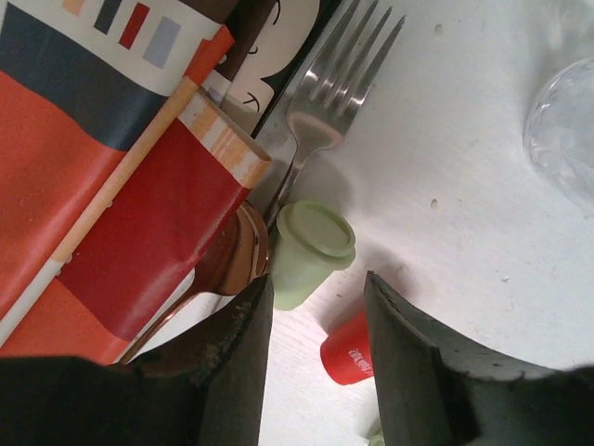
Input: Estimate the distance that separates the surface at (538, 104) and the surface at (310, 140). (in meters)
Output: approx. 0.093 m
Input: Any idea how far the surface at (88, 244) is from the surface at (430, 148)? (in meters)
Output: approx. 0.149 m
Input: How do the surface at (538, 104) and the surface at (97, 73) compare, which is closer to the camera?
Output: the surface at (97, 73)
Input: Estimate the camera's range to the surface at (402, 39). (in meters)
Output: approx. 0.138 m
Input: Quick one: the surface at (430, 148) nearer the lens than the surface at (29, 217)?
Output: nope
